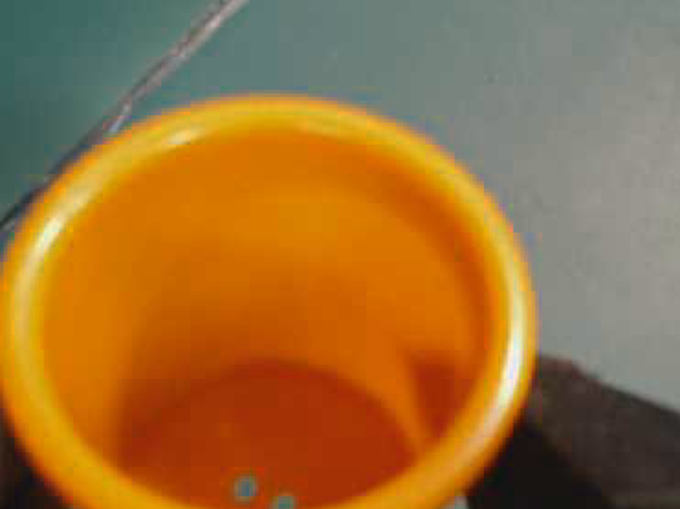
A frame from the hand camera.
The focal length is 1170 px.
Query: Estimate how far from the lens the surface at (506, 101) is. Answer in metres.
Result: 0.235
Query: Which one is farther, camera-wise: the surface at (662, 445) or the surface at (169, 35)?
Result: surface at (169, 35)
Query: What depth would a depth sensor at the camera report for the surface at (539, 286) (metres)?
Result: 0.212
